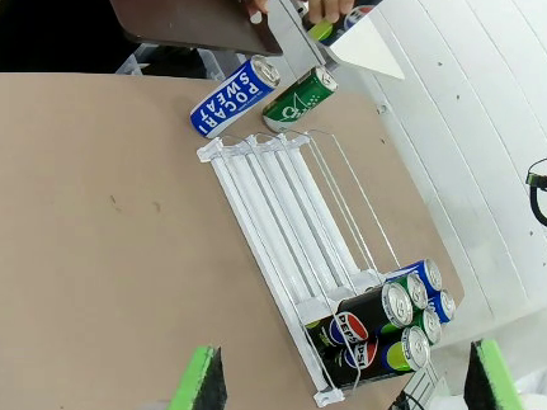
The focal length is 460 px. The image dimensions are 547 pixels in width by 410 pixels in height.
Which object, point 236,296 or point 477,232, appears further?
point 477,232

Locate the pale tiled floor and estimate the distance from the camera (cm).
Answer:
(533,66), 168.7 cm

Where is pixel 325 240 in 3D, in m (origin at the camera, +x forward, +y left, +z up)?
(0.721, -0.082, -0.056)

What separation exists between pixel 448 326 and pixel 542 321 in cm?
47.8

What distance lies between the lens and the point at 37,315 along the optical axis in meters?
0.362

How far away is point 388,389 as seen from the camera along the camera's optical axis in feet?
2.271

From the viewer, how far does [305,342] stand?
1.912ft

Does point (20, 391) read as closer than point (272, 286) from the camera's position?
Yes

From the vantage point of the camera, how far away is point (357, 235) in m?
0.819

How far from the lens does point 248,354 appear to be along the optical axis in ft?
1.701

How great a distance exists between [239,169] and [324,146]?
0.895ft

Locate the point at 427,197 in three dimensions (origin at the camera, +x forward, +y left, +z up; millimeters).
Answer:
(2095, -726, 37)

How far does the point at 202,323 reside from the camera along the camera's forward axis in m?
0.492

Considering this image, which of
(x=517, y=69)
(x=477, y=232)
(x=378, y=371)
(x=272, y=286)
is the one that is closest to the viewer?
(x=378, y=371)

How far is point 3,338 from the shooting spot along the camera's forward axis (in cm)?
32.9

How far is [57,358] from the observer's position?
1.174 ft

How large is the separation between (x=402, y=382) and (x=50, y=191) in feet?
2.071

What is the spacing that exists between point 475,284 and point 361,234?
4.757 feet
